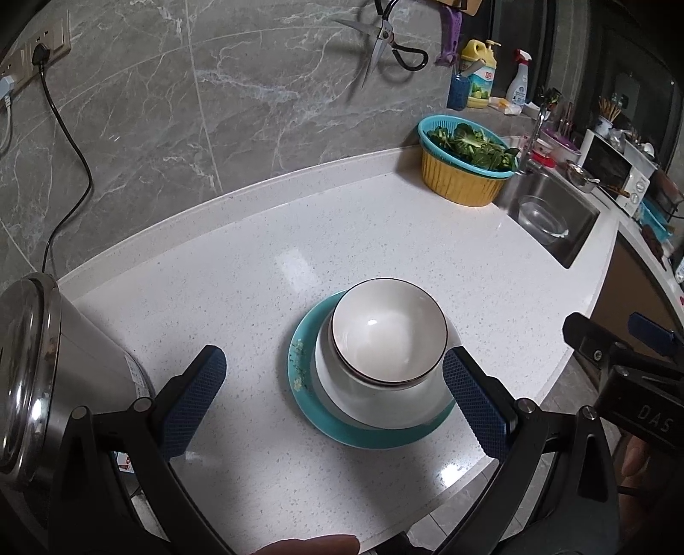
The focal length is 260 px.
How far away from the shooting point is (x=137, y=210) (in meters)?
0.39

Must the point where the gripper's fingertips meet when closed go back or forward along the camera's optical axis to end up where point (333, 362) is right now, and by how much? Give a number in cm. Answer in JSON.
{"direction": "forward", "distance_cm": 12.1}

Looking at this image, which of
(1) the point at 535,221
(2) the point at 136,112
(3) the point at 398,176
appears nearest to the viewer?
(2) the point at 136,112

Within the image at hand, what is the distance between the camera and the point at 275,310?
0.40 meters

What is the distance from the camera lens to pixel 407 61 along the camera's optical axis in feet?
1.41

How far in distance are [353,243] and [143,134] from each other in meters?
0.44

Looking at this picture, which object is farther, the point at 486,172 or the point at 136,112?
the point at 486,172

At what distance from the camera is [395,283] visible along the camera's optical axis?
0.970ft

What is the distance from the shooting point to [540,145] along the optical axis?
83.2 cm

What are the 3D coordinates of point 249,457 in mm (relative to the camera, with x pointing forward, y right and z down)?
(257, -103, 223)

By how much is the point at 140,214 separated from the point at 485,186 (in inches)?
29.37

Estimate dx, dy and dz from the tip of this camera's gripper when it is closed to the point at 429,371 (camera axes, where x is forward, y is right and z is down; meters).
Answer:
(0.099, 0.092, 0.056)

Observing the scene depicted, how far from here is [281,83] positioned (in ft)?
1.24

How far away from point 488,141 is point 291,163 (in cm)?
49.6

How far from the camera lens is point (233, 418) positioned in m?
0.29

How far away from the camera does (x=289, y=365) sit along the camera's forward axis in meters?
0.30

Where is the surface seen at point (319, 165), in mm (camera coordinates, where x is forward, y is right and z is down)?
(552, -33, -248)

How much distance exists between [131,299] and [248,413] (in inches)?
12.96

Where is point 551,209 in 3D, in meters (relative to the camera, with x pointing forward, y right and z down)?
(0.873, 0.998, -0.309)

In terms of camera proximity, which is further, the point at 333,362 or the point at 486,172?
the point at 486,172

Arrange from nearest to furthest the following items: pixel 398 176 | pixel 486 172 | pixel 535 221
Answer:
pixel 486 172, pixel 398 176, pixel 535 221

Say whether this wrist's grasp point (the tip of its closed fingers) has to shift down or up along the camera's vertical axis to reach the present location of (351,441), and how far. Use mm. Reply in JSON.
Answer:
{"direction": "down", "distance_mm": 142}

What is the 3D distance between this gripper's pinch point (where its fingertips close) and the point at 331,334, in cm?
12.6

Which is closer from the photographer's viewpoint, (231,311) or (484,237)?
(231,311)

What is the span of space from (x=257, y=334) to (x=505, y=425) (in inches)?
13.89

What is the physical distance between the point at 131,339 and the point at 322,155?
53.4 cm

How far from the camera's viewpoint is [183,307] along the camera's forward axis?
0.39 metres
